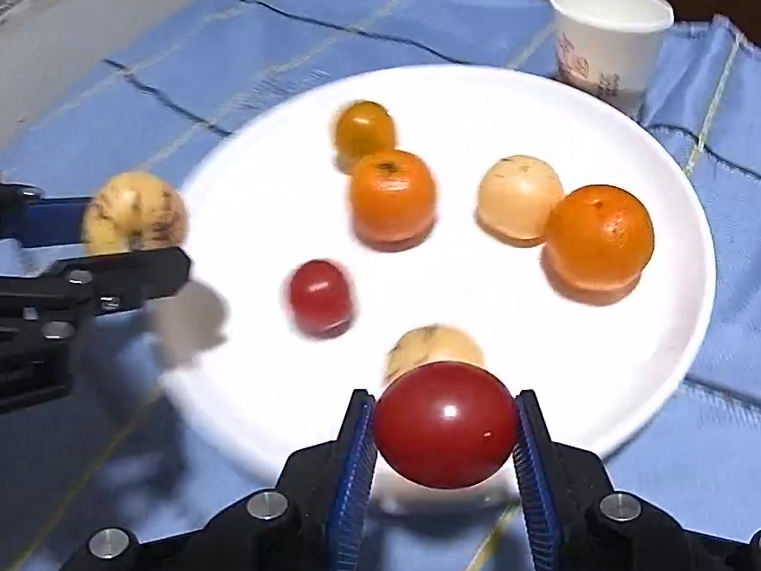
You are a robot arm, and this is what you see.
**Question:** With scissors working up from the picture's bottom, which of the red tomato near [443, 421] or the paper cup near [613, 24] do they reach first?
**Answer:** The red tomato

**Question:** Dragging the mouse pointer from the paper cup near [613, 24] to the red tomato near [443, 421] in this image, which way would it move, left or right?
**Answer:** Left

**Question:** Would lifting the big orange fruit near [598, 240] straight up in the picture leave it on the left side of the image?
**Answer:** No

**Question:** In a re-render with exponential distance fog, which would show weaker contrast, the red tomato near [443, 421] or the big orange fruit near [598, 240]?
**Answer:** The big orange fruit

**Question:** If the image is given a quarter turn clockwise, would the big orange fruit near [598, 240] end up above or below the red tomato near [443, 421]?
**Answer:** Below

**Question:** If the photo were rotated 90 degrees clockwise, which would be further right: the big orange fruit near [598, 240] or the red tomato near [443, 421]?
**Answer:** The big orange fruit

